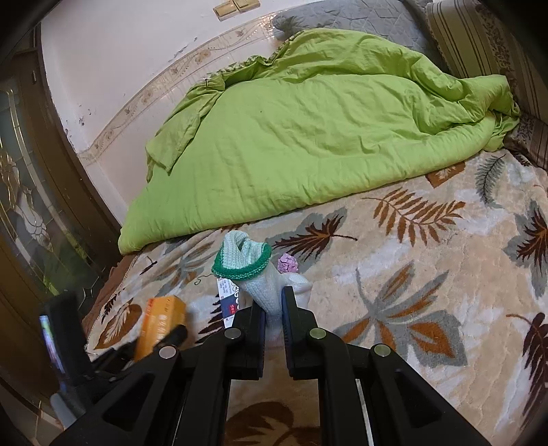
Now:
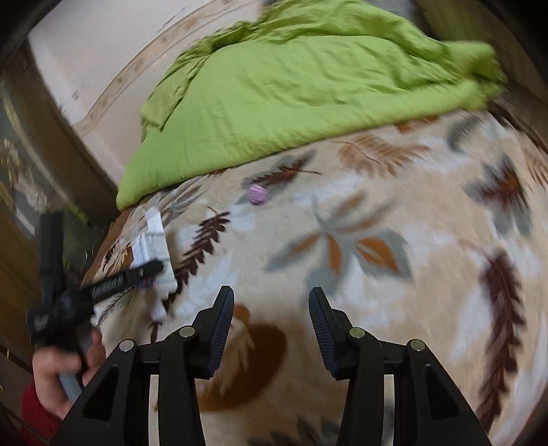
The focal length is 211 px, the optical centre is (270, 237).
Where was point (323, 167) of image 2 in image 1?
[359, 232]
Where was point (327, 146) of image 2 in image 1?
[358, 204]
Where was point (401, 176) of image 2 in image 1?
[445, 242]
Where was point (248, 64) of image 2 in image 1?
[265, 104]
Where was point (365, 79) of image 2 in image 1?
[389, 123]
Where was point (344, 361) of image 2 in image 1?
on the gripper
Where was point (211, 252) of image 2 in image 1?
hidden
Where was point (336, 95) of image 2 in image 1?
[362, 143]
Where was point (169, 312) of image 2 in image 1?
hidden
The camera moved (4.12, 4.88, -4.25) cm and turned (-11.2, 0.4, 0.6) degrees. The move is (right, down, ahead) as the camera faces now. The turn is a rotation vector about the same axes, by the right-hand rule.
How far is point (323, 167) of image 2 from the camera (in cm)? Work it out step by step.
In image 1: (359, 232)
Lens distortion: too large to triangulate
Depth by eye ≈ 31.9 cm
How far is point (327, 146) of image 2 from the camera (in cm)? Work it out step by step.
In image 1: (358, 204)
Lens distortion: too large to triangulate
Depth by eye ≈ 36.1 cm
